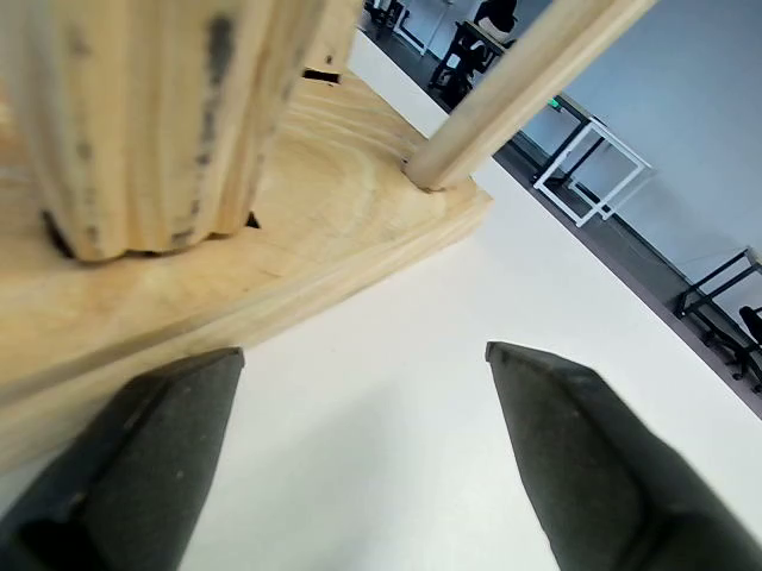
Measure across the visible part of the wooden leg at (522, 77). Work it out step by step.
Actual size ≈ 2.7 cm
Opposite edges: (503, 57), (544, 102)
Apparent size = sqrt((544 - 503)^2 + (102 - 57)^2) = 61 px
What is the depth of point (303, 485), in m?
0.103
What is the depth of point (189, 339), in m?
0.089
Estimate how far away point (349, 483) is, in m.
0.112
